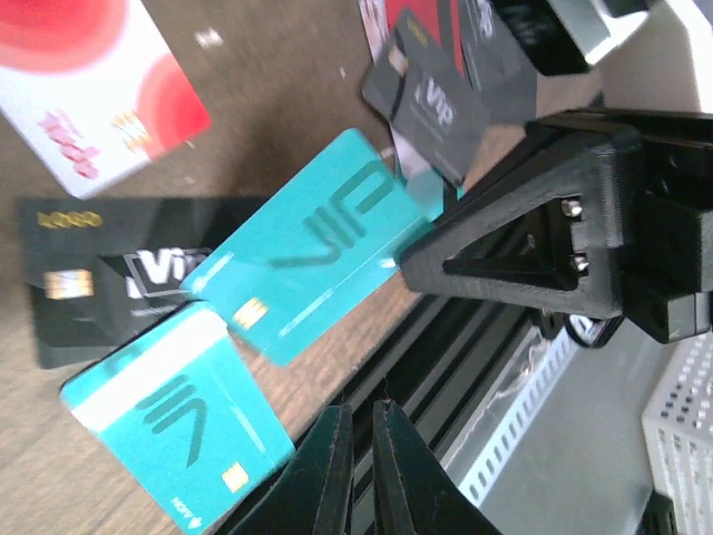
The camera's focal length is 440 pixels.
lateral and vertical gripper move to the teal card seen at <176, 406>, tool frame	left: 71 millimetres and down: 45 millimetres
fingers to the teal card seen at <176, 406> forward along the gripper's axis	57 millimetres
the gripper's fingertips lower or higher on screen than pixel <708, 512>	higher
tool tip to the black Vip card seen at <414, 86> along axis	173 millimetres
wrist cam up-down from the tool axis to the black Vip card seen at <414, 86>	up: 64 millimetres
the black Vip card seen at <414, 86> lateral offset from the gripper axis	right: 27 millimetres
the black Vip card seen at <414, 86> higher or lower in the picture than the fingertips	higher
